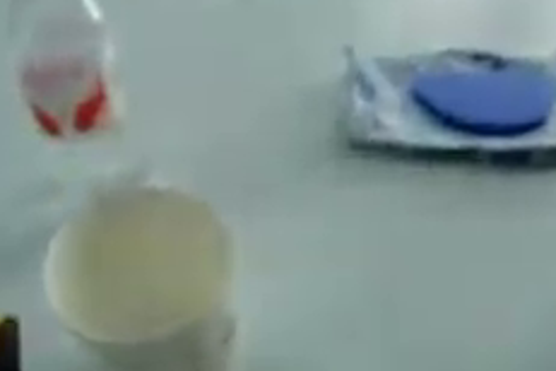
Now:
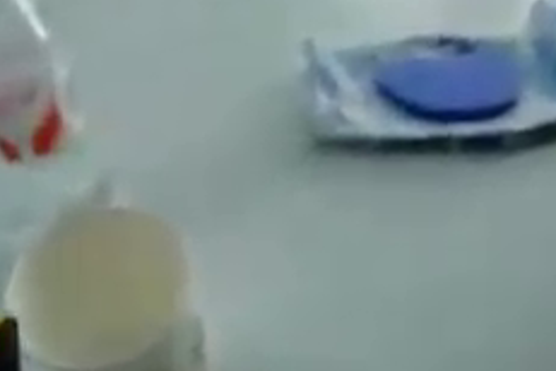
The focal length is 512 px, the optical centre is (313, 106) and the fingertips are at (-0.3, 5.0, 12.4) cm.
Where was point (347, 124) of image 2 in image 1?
[382, 129]
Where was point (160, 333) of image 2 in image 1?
[194, 314]
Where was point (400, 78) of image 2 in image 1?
[437, 89]
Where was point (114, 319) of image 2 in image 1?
[150, 295]
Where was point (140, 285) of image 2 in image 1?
[181, 264]
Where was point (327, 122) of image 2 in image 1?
[363, 126]
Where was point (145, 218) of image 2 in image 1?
[189, 200]
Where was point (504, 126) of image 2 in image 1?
[533, 142]
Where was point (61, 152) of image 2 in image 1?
[101, 131]
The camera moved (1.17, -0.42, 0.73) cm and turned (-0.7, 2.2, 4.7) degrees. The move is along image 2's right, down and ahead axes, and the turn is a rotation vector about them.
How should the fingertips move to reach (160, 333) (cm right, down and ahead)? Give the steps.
Match in image 1: (194, 314)
Lens distortion: too large to triangulate
Depth by eye ≈ 14.8 cm
Right of the camera ≈ -4.9 cm
Down from the camera ≈ 7.3 cm
Offset = (right, down, depth) − fingertips = (-4.9, 7.3, 14.8) − (-0.3, 5.0, 12.4) = (-4.6, 2.3, 2.4) cm
Is that point where the fingertips would close? no
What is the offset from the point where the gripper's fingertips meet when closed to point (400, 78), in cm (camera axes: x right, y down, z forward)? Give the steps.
Match in image 1: (437, 89)
Lens distortion: too large to triangulate
Depth by eye ≈ 36.7 cm
Right of the camera ≈ 6.4 cm
Down from the camera ≈ -2.1 cm
Offset = (right, down, depth) − fingertips = (6.4, -2.1, 36.7) − (-0.3, 5.0, 12.4) = (6.7, -7.1, 24.3) cm
Is that point where the fingertips would close? no
